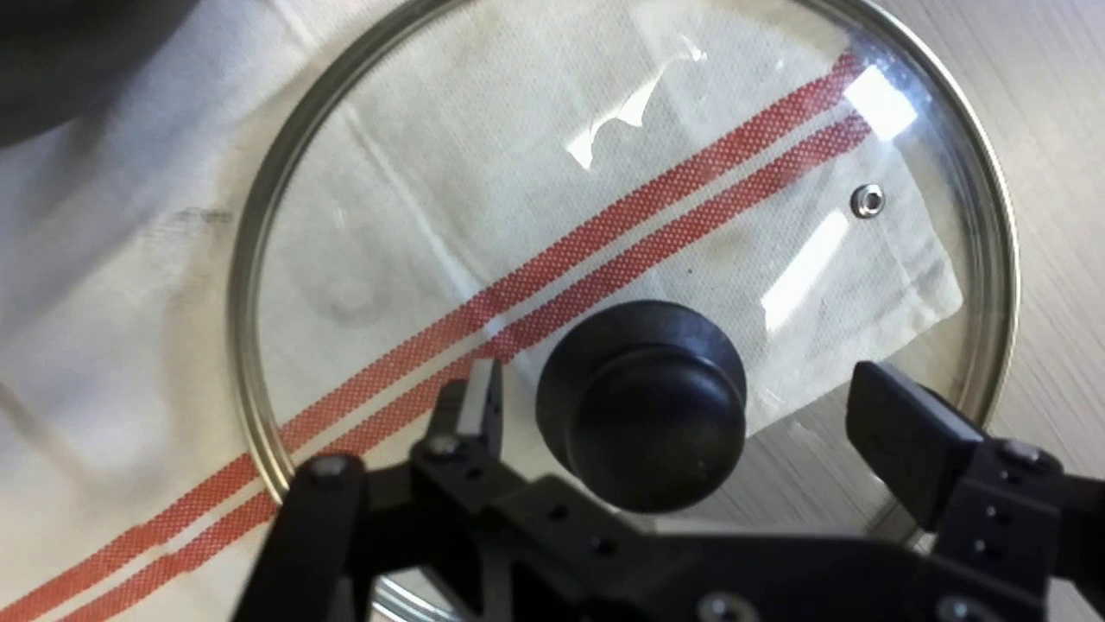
To fit around the black knob, the fingers should spread 62mm.
The camera sees the black knob at a depth of 171mm.
The lid sits 195mm from the camera.
